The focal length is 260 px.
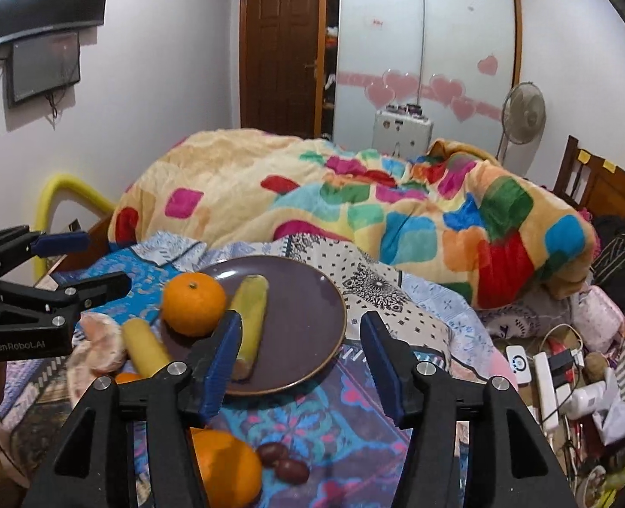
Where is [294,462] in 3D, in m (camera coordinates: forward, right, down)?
(0.146, -0.011, 0.148)

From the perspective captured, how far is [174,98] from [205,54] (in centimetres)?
60.8

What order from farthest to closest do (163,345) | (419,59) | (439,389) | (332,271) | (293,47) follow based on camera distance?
(293,47) > (419,59) > (332,271) > (163,345) > (439,389)

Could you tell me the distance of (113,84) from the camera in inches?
36.49

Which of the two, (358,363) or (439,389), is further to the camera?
(358,363)

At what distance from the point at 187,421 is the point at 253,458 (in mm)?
110

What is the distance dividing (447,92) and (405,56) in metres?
0.397

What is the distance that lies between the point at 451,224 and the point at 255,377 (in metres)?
0.515

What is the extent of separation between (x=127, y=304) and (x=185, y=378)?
284 mm

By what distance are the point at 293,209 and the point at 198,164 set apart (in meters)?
0.363

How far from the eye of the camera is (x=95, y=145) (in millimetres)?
957

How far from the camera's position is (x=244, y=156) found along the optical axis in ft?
2.453

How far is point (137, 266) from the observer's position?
330 millimetres

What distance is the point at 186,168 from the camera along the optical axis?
25.03 inches

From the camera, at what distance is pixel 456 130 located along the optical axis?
1618mm

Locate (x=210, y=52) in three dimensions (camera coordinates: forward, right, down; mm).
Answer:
(1725, -882, -1801)

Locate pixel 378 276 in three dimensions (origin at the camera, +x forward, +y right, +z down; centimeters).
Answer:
(36.0, 9.2, 3.1)

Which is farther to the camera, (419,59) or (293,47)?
(293,47)

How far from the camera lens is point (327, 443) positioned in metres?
0.173

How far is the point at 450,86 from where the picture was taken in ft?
4.761

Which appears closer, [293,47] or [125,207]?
[125,207]

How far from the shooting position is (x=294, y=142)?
0.915 metres

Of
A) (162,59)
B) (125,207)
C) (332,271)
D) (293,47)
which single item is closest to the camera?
(332,271)
